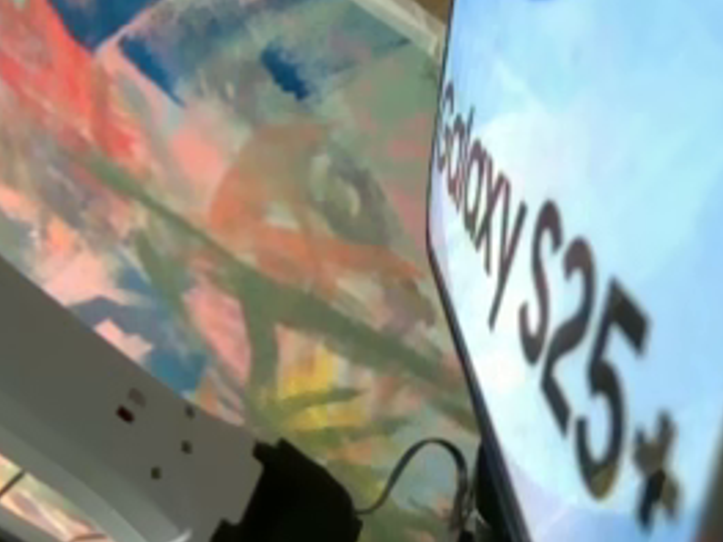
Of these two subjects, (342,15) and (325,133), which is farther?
(325,133)

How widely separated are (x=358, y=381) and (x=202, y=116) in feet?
1.444

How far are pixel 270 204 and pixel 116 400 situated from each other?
0.734m

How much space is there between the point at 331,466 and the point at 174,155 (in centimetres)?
59.6

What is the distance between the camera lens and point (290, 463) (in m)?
0.418

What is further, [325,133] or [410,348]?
[410,348]

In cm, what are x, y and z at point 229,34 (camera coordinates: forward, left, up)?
(96.3, 13.0, 24.0)

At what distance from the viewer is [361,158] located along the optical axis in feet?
3.317

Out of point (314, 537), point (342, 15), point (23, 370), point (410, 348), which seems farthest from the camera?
point (410, 348)

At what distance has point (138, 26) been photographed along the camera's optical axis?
39.19 inches

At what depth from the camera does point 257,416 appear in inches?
56.37

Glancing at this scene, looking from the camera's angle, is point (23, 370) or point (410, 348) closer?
point (23, 370)

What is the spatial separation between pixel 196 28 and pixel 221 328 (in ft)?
1.540

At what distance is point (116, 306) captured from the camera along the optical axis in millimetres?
1344

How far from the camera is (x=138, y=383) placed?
39.3 centimetres

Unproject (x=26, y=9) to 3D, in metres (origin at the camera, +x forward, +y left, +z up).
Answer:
(1.033, 0.350, 0.275)

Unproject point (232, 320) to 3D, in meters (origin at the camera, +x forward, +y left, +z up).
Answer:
(1.287, 0.175, -0.071)

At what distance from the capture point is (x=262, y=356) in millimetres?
1320

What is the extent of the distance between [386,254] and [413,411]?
29.7 centimetres

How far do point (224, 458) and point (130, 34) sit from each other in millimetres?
715

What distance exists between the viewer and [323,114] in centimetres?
98.8

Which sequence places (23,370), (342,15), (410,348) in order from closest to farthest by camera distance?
(23,370) < (342,15) < (410,348)

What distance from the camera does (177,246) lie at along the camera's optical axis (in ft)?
3.977
